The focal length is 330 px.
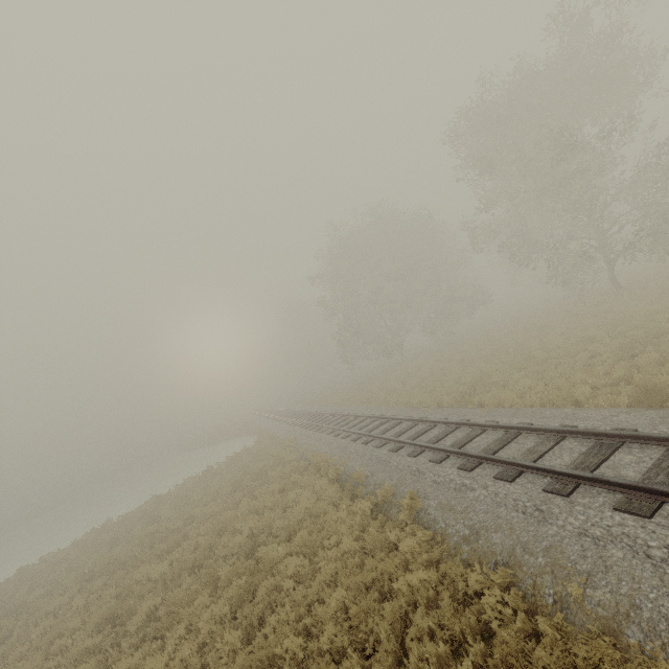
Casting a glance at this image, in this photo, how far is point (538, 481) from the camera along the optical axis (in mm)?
6750

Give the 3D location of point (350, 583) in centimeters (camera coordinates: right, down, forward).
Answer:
(32, 487, 653)

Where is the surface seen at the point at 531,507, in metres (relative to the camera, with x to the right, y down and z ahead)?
(3.67, 3.22, 6.23)

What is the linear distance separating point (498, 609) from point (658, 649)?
1.96 metres

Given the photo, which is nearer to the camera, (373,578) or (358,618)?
(358,618)

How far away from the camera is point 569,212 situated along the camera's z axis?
20.4 meters

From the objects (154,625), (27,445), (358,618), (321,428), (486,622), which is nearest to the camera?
(486,622)

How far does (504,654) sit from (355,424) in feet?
44.6

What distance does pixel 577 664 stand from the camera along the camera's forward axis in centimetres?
389

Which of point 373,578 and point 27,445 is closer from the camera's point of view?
point 373,578

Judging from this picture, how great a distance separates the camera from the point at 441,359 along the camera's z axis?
2712 centimetres

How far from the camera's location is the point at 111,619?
9672 mm

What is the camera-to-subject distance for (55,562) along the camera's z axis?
19.9 m

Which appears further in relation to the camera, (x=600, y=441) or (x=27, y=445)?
(x=27, y=445)

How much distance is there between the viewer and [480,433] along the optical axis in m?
10.0

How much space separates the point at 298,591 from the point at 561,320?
22204 mm

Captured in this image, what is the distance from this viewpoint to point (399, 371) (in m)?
30.0

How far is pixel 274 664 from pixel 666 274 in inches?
1086

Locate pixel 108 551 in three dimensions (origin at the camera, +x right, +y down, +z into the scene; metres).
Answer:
(-11.17, 10.71, 16.52)

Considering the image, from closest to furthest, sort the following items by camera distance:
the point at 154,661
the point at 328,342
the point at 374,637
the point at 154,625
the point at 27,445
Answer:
the point at 374,637 < the point at 154,661 < the point at 154,625 < the point at 328,342 < the point at 27,445

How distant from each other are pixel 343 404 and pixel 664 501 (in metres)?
22.3
